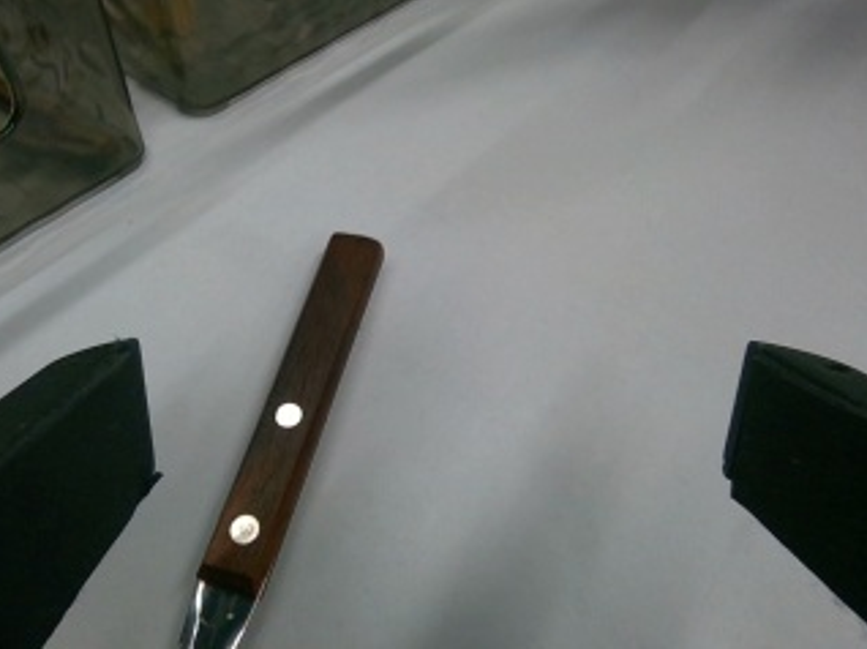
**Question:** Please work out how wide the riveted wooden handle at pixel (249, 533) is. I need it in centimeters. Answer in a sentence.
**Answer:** The riveted wooden handle at pixel (249, 533) has a width of 1.4 centimeters.

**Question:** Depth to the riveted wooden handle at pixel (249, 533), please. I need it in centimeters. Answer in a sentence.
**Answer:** In this image, the depth of the riveted wooden handle at pixel (249, 533) is roughly 12.0 centimeters.

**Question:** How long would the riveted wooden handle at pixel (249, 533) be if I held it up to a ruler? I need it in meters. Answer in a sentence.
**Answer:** The longest measurement of the riveted wooden handle at pixel (249, 533) is around 0.095 meters.

